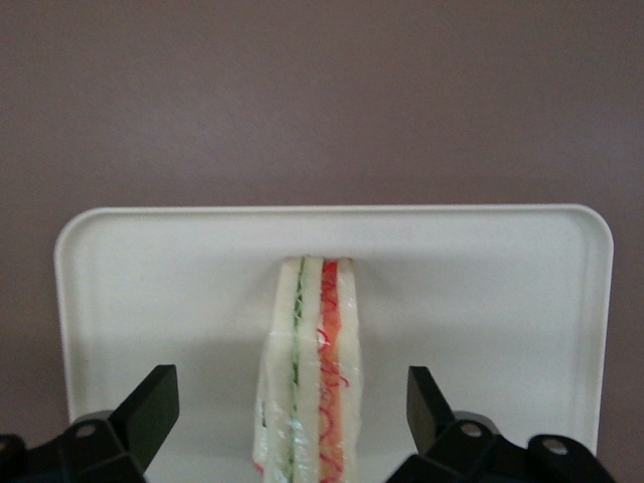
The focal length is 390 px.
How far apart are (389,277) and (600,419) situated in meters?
0.199

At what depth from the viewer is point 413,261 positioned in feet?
0.894

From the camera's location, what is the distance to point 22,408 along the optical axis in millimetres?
267

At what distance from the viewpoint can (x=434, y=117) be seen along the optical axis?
264 mm

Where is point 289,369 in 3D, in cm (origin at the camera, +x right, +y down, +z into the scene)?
(-1.9, 6.4, 20.4)

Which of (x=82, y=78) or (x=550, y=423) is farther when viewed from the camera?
(x=550, y=423)

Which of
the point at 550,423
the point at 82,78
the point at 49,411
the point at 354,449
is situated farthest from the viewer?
the point at 550,423

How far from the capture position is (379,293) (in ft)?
0.896

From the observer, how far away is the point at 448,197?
0.889 feet

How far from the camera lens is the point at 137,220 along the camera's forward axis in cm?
25.6

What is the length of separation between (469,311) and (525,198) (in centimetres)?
8.9

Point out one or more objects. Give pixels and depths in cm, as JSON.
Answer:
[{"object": "sandwich", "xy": [310, 373], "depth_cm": 20.3}]

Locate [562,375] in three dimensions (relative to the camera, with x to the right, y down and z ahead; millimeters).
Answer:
(179, 97, 291)

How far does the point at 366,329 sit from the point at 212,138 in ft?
0.547

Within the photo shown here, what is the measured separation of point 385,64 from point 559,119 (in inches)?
5.04

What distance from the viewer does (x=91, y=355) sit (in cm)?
26.3

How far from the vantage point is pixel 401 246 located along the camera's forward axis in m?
0.271

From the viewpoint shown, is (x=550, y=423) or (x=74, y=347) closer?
(x=74, y=347)
